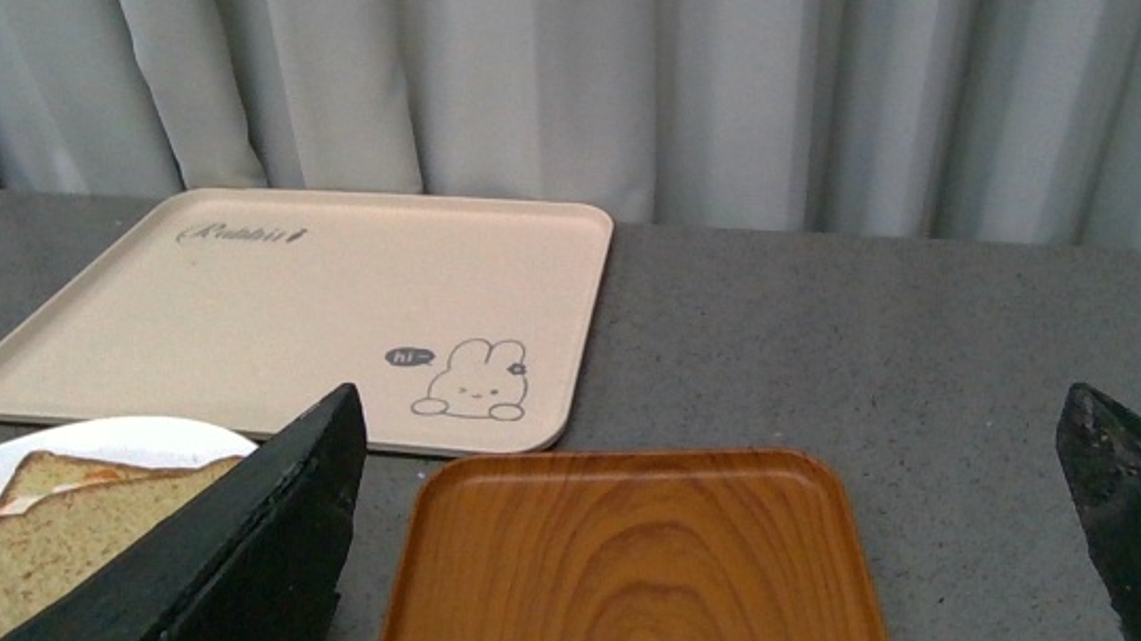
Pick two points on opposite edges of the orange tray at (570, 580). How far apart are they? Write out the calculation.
Real size: about 22.5 cm
Edge pixels: (396, 581), (871, 581)
Size in pixels = 871 - 396 = 475 px
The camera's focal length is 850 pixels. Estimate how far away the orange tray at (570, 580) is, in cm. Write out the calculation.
Distance from the camera = focal length * real size / size in pixels = 850 * 22.5 / 475 = 40.3 cm
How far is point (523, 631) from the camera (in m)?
0.384
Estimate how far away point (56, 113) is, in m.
0.692
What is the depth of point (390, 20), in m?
0.631
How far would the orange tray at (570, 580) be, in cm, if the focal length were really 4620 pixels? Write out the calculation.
Distance from the camera = focal length * real size / size in pixels = 4620 * 22.5 / 475 = 218.8 cm
